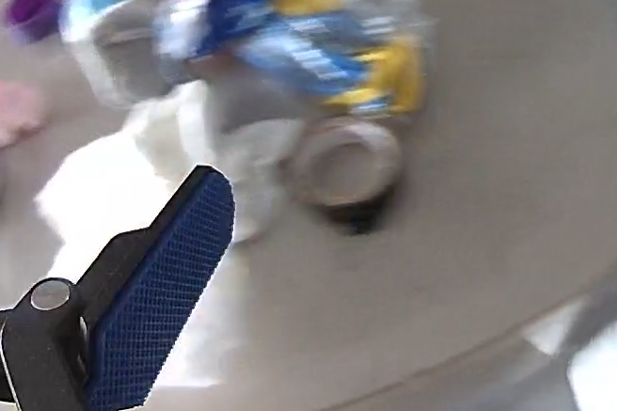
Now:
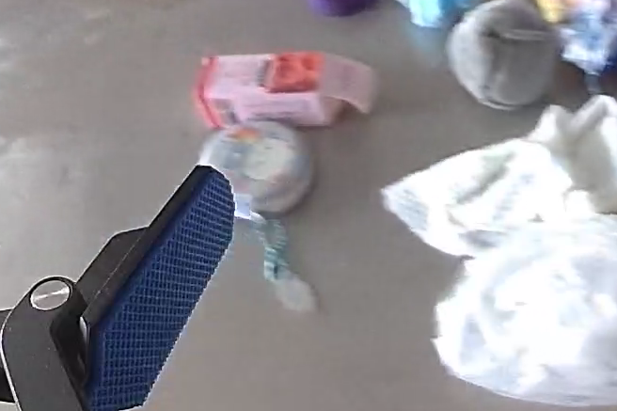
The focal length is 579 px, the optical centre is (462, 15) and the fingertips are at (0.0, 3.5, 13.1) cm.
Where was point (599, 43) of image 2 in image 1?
[173, 33]
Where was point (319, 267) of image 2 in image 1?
[1, 267]
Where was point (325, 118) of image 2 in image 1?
[8, 137]
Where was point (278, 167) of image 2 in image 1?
out of view
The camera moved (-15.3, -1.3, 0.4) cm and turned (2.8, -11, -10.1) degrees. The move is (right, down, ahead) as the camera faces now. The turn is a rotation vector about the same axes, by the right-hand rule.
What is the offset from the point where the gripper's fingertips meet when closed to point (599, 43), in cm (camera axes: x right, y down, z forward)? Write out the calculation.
In image 1: (173, 33)
Lens distortion: too large to triangulate
Estimated depth: about 27.0 cm
Right of the camera = (x - centre x) * depth / focal length = (599 - 462) * 27.0 / 579 = 6.4 cm
Down from the camera = (y - centre y) * depth / focal length = (43 - 15) * 27.0 / 579 = 1.3 cm
From the fingertips = (right, down, depth) - fingertips = (6.4, 1.3, 27.0) - (0.0, 3.5, 13.1) = (6.4, -2.2, 13.9) cm
Would the fingertips close on that exact spot? no
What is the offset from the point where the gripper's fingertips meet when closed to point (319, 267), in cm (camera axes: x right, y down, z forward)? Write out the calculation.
In image 1: (1, 267)
Lens distortion: too large to triangulate
Estimated depth: about 24.2 cm
Right of the camera: about -6.6 cm
Down from the camera: about 11.6 cm
From the fingertips = (right, down, depth) - fingertips = (-6.6, 11.6, 24.2) - (0.0, 3.5, 13.1) = (-6.6, 8.1, 11.1) cm
Would the fingertips close on that exact spot? no
